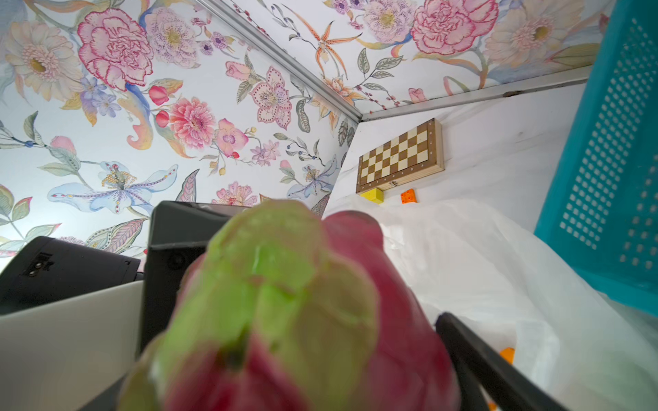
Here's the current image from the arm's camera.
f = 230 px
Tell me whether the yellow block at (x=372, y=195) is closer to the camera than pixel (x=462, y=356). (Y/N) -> N
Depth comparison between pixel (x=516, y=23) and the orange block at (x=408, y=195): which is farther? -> The orange block at (x=408, y=195) sits farther back.
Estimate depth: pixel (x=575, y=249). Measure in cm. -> Roughly 27 cm from the viewpoint.
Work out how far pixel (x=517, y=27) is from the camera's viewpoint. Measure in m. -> The depth is 0.38 m.
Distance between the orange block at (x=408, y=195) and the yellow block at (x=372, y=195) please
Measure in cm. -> Somewhere around 10 cm.
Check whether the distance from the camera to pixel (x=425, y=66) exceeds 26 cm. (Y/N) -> Y
